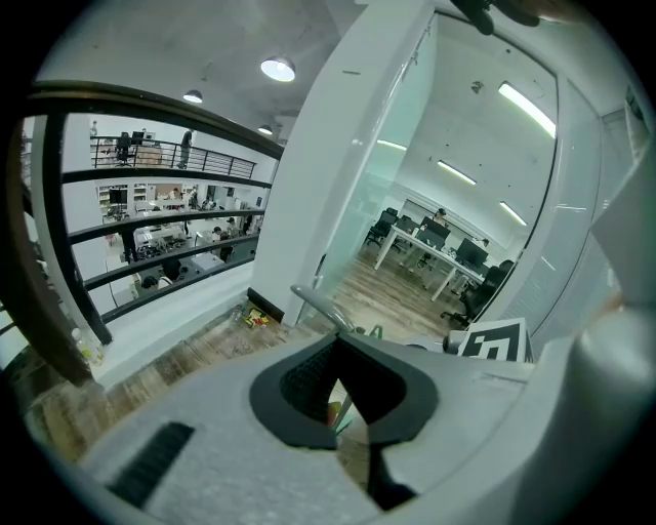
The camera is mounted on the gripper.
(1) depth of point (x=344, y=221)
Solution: 0.78 m.
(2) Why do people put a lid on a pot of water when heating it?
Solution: A lid traps heat and steam, so the water boils sooner.
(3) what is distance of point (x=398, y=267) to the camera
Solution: 3.37 m.
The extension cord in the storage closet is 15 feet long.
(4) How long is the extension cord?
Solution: The extension cord is 15 feet long.
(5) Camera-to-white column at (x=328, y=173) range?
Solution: 0.63 m.
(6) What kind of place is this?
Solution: It is an indoor office or workspace with a wood-look floor.
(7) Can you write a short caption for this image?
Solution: A gripper's fisheye view from an upper level of a bright workspace.
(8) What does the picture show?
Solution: A wide-angle view past a gripper shows a dark railing overlooking a busy lower area on the left, and a room with desks and chairs on the right.
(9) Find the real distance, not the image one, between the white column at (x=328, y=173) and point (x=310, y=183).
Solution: 0.10 m.
